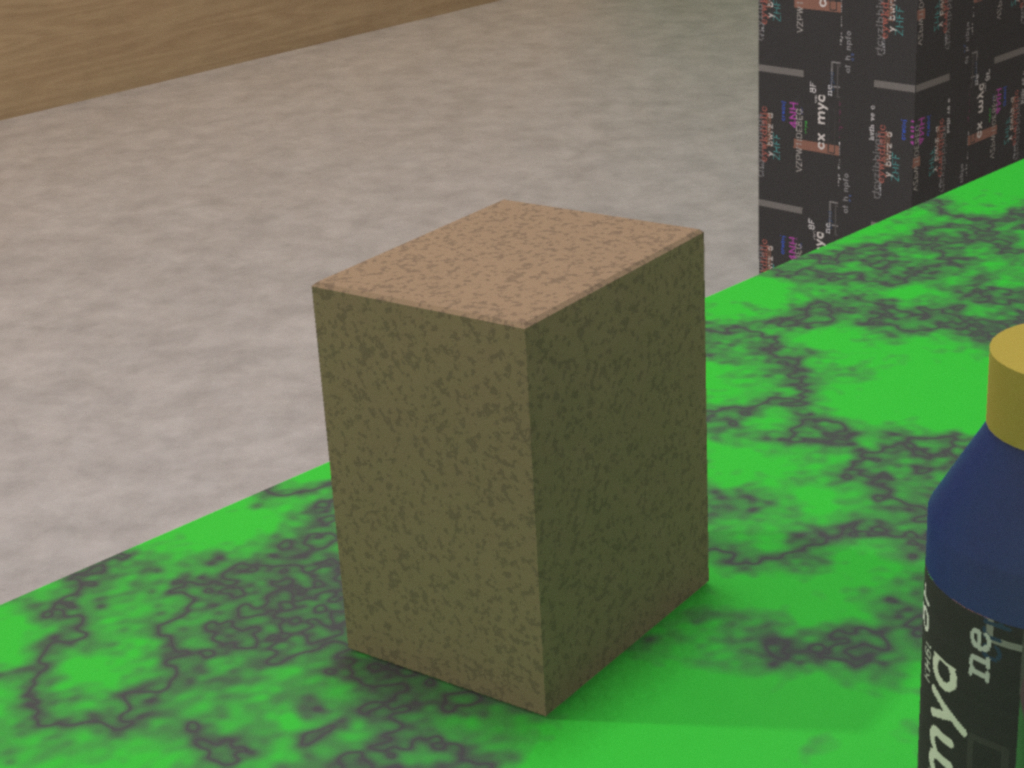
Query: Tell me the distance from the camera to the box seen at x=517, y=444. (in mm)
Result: about 354 mm
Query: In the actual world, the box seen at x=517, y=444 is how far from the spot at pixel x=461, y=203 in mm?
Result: about 2671 mm
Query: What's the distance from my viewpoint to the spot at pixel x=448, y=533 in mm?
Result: about 374 mm
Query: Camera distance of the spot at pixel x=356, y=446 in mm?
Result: about 381 mm
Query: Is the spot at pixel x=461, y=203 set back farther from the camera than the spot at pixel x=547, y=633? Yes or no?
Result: yes
